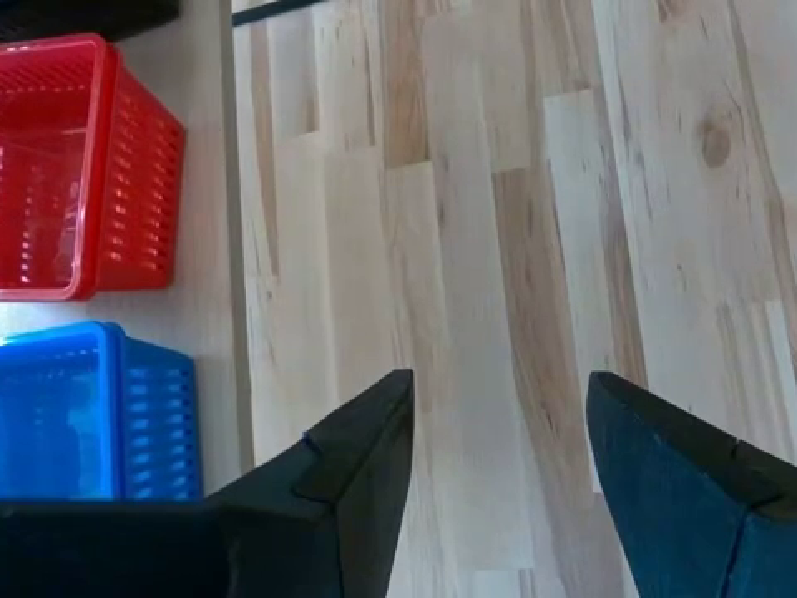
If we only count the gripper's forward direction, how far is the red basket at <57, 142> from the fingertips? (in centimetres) Close to 22.1 centimetres.
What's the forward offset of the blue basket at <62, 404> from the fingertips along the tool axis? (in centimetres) About 15.4 centimetres along the axis.
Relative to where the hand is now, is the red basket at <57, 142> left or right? For the red basket at <57, 142>, it's left.
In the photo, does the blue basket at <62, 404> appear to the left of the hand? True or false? True
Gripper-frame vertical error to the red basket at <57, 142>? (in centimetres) The gripper should go 3.9 centimetres up.
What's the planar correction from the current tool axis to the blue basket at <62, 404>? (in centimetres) It's 22.7 centimetres left and 9.4 centimetres down.
